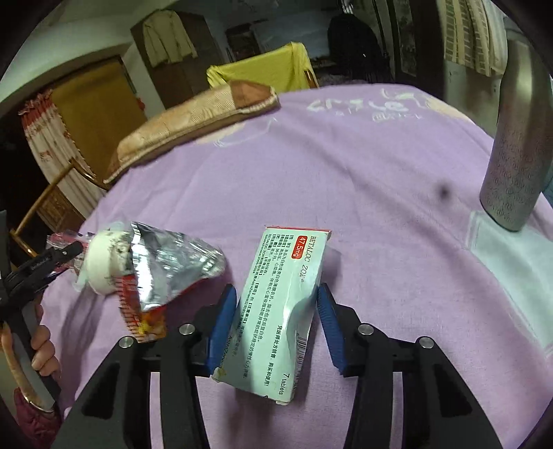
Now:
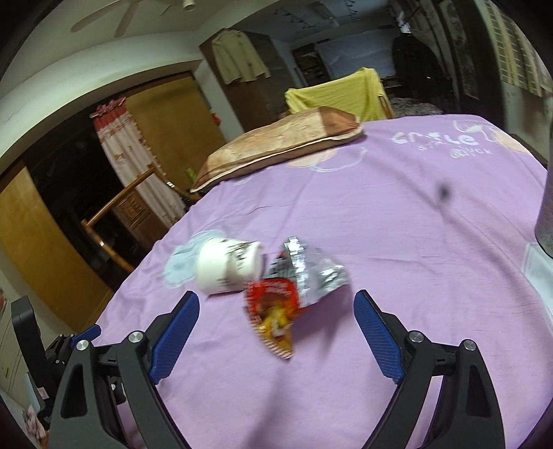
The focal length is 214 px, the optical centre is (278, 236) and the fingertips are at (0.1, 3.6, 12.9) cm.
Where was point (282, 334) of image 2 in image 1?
[155, 339]
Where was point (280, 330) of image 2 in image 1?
[149, 335]
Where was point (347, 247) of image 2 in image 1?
[232, 228]
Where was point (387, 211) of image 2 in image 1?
[283, 182]
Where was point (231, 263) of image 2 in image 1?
[114, 258]
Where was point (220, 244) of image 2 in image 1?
[106, 238]
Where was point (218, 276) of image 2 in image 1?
[104, 273]
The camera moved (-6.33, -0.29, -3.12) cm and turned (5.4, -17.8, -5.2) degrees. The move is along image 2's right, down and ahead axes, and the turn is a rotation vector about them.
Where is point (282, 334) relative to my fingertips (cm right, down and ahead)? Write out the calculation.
In image 1: (155, 339)
Lens distortion: too large to triangulate
Depth by eye ~ 17.6 cm
Right of the camera ~ 0.4 cm
Down from the camera ~ 8.8 cm
From the fingertips = (right, down, depth) - fingertips = (0.4, 8.8, 17.6) - (0.1, 3.6, 12.9) = (0.3, 5.2, 4.7) cm
Between the fingers? no
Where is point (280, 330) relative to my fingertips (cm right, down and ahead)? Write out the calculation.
In image 1: (149, 335)
Lens distortion: too large to triangulate
Depth by eye ~ 17.2 cm
Right of the camera ~ 0.2 cm
Down from the camera ~ 8.2 cm
From the fingertips = (right, down, depth) - fingertips = (0.2, 8.2, 17.2) - (0.1, 3.6, 12.9) = (0.1, 4.6, 4.3) cm
Between the fingers? no
